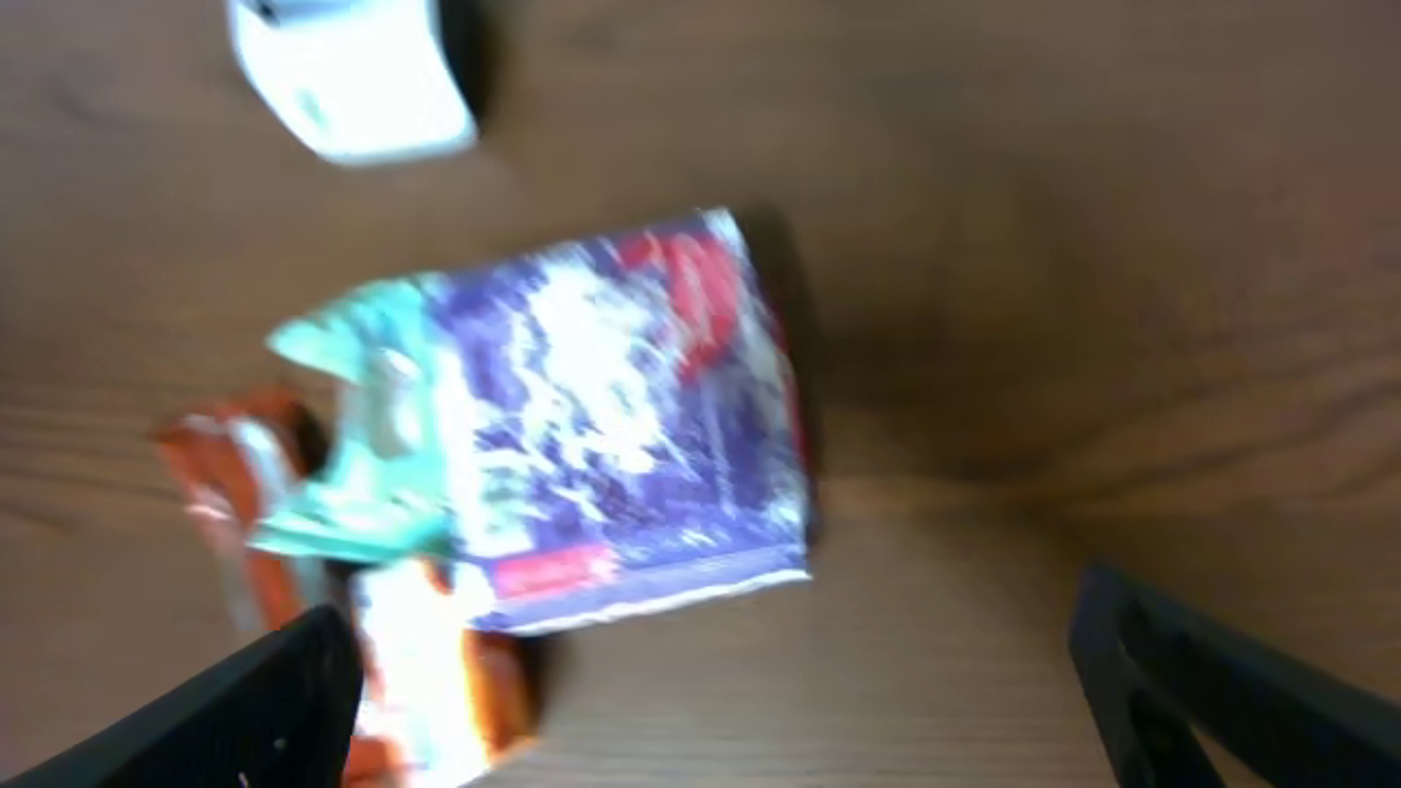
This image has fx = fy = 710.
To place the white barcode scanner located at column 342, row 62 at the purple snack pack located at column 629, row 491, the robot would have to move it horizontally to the right in the image.
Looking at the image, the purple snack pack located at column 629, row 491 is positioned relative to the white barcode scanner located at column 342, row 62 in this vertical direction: down.
